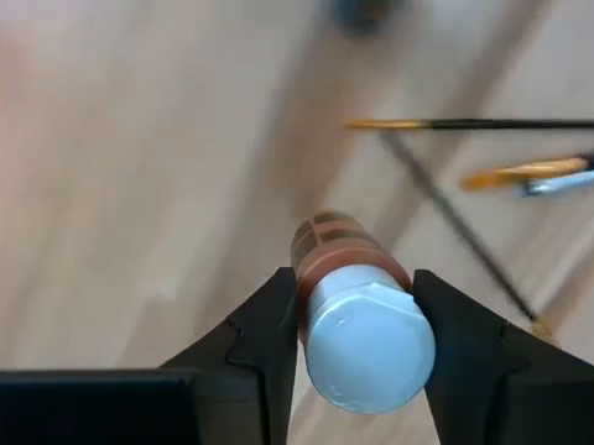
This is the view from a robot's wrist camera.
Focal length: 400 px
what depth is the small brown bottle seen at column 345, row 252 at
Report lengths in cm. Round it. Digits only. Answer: 10
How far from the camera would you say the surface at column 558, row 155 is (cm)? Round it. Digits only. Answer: 18
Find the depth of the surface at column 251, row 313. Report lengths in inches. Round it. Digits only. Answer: 3
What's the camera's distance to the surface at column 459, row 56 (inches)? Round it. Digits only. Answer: 7
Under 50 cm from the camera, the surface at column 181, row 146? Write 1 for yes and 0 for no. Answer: 1
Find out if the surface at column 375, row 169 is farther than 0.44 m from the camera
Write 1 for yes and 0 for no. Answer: 0
